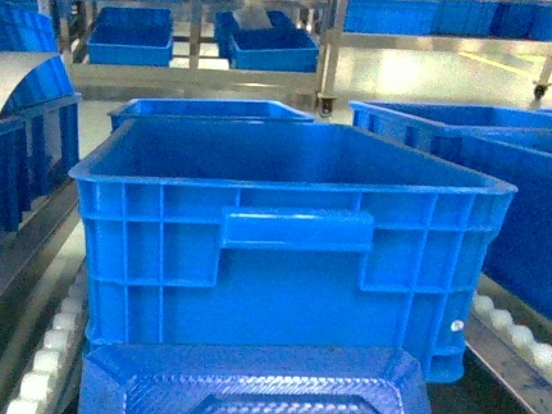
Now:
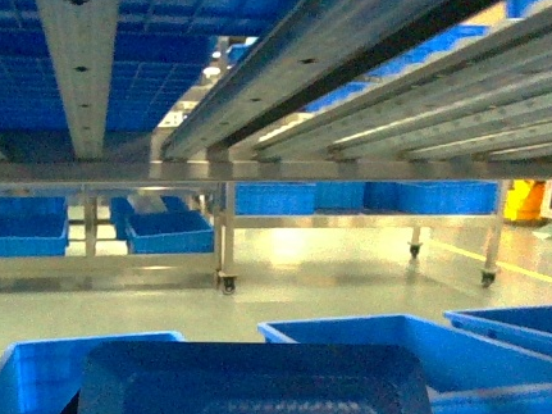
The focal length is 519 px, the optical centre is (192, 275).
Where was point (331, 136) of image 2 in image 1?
out of view
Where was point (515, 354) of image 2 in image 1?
out of view
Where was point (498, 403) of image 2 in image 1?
[548, 135]
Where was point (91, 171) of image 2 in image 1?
out of view
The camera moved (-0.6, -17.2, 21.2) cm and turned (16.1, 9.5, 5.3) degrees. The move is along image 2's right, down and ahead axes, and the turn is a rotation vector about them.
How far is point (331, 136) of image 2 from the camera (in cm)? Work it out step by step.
Same point in image 1: out of view, so can't triangulate
Depth ≈ 69.3 cm
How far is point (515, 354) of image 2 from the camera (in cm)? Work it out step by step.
Same point in image 1: out of view, so can't triangulate
Depth ≈ 84.0 cm
